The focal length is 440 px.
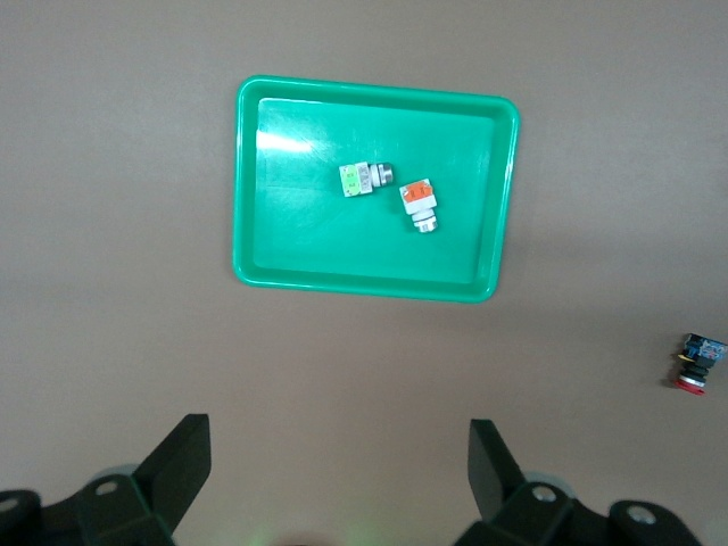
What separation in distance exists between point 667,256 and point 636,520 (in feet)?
2.00

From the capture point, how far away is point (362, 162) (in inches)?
21.77

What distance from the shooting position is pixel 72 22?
0.51m

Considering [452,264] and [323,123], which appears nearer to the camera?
[323,123]

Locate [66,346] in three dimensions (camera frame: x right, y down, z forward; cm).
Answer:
(-41.1, 9.3, 59.6)

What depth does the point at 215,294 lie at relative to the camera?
585mm

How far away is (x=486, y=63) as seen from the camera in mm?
531

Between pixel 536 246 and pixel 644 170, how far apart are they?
0.17m

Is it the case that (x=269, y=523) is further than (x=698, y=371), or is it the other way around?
(x=269, y=523)

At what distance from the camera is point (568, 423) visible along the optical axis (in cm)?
63.8

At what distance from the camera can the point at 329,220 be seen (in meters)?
0.57

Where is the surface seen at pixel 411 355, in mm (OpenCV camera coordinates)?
(60, 107, 609)

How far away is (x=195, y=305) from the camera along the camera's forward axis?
23.13 inches

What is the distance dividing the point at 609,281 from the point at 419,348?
27.3 cm

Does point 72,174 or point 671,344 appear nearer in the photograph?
point 72,174

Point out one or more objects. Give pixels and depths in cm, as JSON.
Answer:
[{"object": "green tray", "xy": [297, 228], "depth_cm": 56.9}]

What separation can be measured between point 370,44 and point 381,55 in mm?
18

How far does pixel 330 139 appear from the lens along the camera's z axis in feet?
1.79
